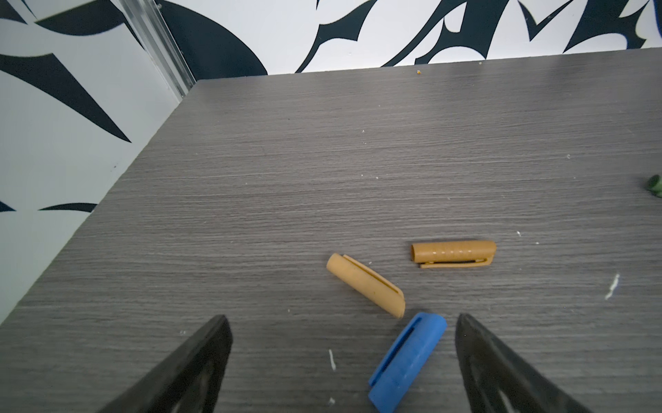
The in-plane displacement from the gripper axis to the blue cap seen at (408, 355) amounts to 39 mm to the right and 44 mm down.
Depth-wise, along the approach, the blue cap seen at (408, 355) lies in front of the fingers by 17 mm.
